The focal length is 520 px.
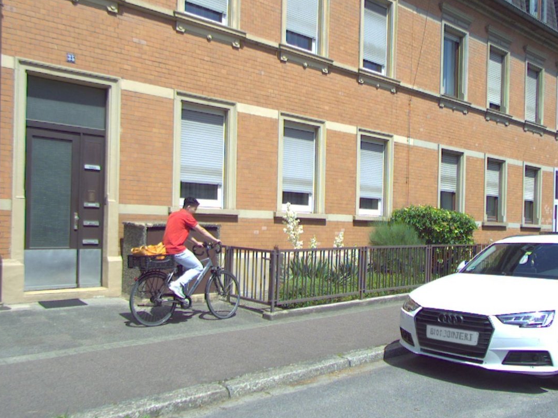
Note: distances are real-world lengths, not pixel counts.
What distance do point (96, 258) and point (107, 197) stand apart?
96cm

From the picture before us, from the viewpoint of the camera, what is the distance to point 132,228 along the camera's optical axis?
797 centimetres

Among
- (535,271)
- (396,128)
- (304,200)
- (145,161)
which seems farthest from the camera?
(396,128)

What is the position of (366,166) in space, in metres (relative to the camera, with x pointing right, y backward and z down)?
(2.07, -12.43, -0.96)

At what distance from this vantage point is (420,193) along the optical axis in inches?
532

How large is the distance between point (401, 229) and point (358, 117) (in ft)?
9.08

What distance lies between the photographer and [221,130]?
386 inches

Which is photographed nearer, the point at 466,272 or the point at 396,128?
the point at 466,272

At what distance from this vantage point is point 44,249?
7.73 meters

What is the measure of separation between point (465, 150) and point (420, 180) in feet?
7.40

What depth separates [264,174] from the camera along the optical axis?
10258mm

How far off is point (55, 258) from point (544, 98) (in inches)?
656

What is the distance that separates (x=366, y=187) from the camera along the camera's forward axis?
12420 millimetres

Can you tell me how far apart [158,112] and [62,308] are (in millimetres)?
3510

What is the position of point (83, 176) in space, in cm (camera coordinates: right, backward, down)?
(-310, -811, -50)

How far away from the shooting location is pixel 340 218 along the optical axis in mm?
11607

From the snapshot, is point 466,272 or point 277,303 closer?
point 466,272

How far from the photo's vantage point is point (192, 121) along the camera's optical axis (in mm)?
9400

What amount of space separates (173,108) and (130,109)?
789 millimetres

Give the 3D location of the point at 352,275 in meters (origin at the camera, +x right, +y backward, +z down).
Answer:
(1.49, -10.53, 1.30)

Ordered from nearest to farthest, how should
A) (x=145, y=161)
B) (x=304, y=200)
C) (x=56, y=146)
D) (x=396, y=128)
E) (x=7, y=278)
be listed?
(x=7, y=278), (x=56, y=146), (x=145, y=161), (x=304, y=200), (x=396, y=128)

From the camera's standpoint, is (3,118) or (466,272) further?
(3,118)

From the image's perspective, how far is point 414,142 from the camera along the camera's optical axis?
1339cm
